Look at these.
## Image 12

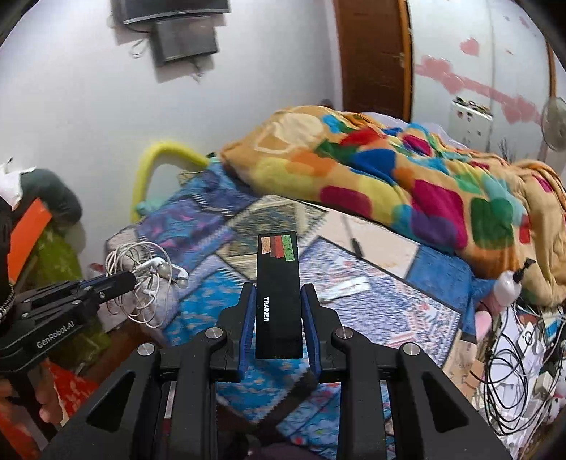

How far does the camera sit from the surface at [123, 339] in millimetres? 749 mm
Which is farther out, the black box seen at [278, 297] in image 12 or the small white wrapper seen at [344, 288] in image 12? the small white wrapper
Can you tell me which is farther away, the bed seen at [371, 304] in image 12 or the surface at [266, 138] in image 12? the surface at [266, 138] in image 12
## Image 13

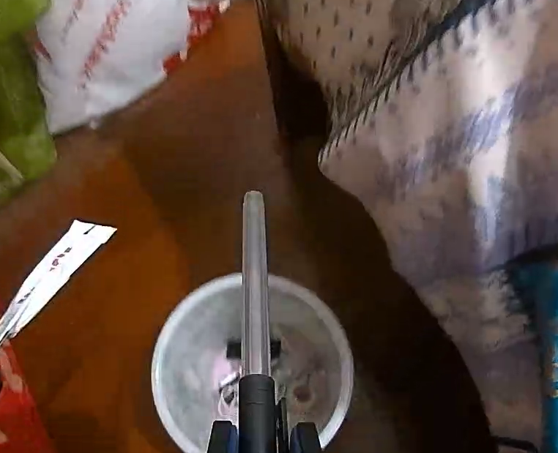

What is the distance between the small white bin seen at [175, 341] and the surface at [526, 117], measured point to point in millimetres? 357 mm
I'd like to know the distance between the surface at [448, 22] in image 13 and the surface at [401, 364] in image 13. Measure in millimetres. 479 mm
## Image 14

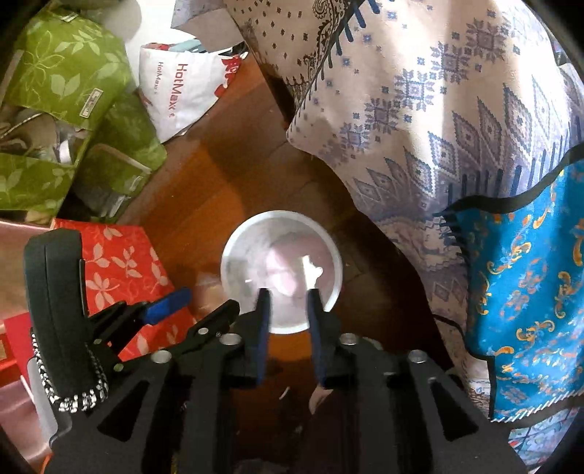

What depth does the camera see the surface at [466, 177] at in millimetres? 79 mm
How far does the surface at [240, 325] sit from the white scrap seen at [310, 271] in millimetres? 387 mm
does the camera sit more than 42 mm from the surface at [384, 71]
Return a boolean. true
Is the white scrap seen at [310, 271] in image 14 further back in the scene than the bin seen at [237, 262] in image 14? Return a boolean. true
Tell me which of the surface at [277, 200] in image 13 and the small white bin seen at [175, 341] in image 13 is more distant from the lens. the surface at [277, 200] in image 13
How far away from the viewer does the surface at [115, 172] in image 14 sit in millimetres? 490 mm
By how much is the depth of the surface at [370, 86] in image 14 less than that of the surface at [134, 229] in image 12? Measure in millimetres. 453 mm
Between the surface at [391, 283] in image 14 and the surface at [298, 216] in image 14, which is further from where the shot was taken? the surface at [391, 283] in image 14
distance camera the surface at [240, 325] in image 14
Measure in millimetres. 91 mm
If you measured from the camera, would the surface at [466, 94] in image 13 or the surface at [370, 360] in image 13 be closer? the surface at [466, 94] in image 13
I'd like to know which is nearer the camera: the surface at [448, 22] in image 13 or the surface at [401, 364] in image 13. the surface at [448, 22] in image 13
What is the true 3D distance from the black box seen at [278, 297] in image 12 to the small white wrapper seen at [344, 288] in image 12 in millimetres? 267 mm
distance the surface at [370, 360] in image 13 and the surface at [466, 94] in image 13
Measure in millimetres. 450 mm
